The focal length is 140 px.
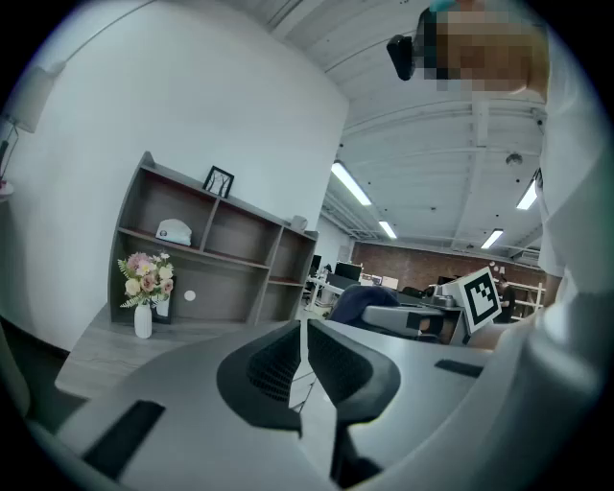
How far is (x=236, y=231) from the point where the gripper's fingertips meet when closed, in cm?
67.2

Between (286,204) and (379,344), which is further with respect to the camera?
(286,204)

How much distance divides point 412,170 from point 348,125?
124.5cm

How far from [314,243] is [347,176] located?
177.8cm

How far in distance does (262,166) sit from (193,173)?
0.348 m

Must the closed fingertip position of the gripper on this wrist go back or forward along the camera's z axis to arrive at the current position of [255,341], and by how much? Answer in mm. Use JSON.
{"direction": "back", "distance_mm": 39}

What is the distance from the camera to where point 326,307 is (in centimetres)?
336.4

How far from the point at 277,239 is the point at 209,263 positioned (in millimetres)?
340

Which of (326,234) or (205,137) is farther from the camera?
(326,234)

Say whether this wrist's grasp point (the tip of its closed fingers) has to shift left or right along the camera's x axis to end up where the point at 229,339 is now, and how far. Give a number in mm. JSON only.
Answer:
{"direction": "left", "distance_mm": 54}

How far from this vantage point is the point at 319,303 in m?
3.504

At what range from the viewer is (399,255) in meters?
4.524

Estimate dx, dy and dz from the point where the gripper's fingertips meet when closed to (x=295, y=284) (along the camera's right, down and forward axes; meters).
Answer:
(-0.075, 0.164, 0.679)

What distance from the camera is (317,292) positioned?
3466 mm

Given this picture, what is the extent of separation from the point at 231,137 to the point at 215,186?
0.281m

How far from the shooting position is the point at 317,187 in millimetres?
996

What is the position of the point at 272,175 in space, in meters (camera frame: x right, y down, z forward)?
(-0.197, -0.397, 0.754)

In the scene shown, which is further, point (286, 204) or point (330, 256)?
point (330, 256)

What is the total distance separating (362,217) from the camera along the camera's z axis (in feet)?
13.162

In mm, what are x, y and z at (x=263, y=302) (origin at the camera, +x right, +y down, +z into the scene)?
(-265, 340, 806)

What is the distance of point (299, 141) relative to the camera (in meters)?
0.843

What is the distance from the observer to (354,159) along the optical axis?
7.171 ft

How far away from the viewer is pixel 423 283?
386.0 centimetres

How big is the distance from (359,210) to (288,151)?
328.2 cm

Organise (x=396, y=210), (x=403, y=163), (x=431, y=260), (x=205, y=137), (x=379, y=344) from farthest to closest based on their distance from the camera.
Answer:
(x=431, y=260) > (x=396, y=210) > (x=403, y=163) > (x=205, y=137) > (x=379, y=344)

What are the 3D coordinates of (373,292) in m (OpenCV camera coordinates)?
(0.090, 0.065, 0.183)

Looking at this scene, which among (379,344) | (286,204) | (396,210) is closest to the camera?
(379,344)
